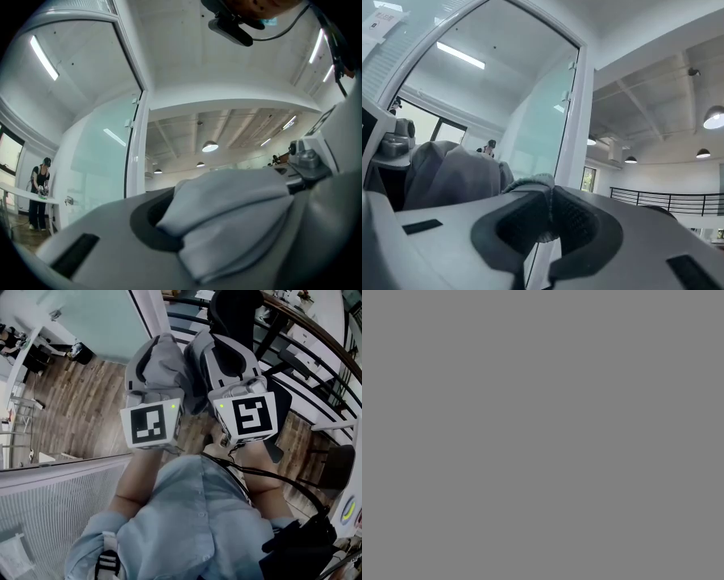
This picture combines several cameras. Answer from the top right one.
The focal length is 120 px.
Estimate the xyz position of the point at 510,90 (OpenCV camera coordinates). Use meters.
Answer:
(-1.002, -1.614, 3.401)

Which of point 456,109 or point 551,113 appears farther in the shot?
point 456,109

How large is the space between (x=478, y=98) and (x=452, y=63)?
51.76 inches

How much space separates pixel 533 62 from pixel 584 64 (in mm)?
1969

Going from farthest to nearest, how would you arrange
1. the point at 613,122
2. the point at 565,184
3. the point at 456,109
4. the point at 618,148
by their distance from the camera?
1. the point at 613,122
2. the point at 618,148
3. the point at 456,109
4. the point at 565,184

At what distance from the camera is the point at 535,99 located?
4.465 feet

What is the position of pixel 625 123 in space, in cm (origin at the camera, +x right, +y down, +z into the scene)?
(284.4, -67.7, 362.1)

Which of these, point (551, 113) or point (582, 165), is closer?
point (582, 165)

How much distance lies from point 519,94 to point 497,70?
0.933 meters

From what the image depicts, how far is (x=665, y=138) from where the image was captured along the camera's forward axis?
3.560 metres

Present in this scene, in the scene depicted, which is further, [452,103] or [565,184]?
[452,103]

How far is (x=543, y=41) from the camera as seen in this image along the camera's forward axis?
5.878 feet

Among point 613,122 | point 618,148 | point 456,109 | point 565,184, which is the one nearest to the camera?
point 565,184

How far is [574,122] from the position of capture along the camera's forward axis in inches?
27.85

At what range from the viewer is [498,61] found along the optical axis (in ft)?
8.124

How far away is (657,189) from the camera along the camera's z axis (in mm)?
3548

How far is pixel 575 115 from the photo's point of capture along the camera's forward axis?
0.717 meters

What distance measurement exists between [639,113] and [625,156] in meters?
2.606

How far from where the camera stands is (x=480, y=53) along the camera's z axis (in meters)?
2.295

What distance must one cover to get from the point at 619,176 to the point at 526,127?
5.545 metres

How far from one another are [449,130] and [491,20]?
289.5cm

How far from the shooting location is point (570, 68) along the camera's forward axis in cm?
84.7

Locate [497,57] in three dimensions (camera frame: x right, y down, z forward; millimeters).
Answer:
(-1143, -2023, 2369)
